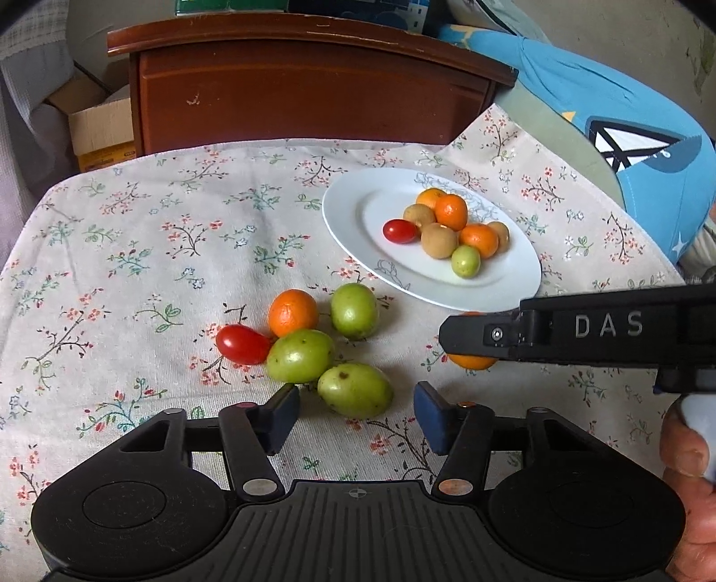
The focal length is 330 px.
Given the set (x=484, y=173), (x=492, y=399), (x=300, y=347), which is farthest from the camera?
(x=484, y=173)

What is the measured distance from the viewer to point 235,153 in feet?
1.069

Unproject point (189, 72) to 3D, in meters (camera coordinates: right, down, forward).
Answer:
(-0.175, -0.243, 0.246)

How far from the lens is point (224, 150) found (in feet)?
1.072

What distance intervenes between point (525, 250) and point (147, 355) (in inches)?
12.73

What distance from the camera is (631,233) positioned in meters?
0.250

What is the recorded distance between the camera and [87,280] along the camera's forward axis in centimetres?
18.8

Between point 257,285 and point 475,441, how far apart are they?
0.175 metres

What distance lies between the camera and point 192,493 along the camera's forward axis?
55mm

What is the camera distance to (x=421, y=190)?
337mm

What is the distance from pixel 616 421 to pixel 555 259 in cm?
19.4

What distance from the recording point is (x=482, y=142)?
0.383 metres

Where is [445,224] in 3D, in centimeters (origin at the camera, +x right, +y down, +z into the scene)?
(7.1, -7.0, 26.4)

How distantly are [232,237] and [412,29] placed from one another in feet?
1.629

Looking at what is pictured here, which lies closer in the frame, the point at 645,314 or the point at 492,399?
the point at 645,314

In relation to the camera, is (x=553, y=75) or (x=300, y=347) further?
(x=553, y=75)

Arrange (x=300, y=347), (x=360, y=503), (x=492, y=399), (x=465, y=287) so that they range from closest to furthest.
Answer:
(x=360, y=503)
(x=300, y=347)
(x=492, y=399)
(x=465, y=287)

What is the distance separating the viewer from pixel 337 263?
247mm

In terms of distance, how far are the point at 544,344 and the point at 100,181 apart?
1.348ft

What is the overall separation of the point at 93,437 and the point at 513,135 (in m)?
0.507

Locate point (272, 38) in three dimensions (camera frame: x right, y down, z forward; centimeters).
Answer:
(-8.6, -26.8, 24.1)

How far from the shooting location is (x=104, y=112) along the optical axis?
1.015 ft

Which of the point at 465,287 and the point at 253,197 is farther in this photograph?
the point at 253,197
